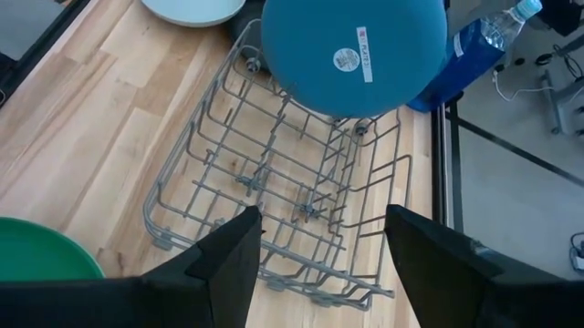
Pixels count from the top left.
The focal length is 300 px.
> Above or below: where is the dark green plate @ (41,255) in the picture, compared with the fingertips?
below
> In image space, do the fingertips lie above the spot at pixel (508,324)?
yes
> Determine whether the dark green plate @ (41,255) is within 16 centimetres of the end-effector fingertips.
no
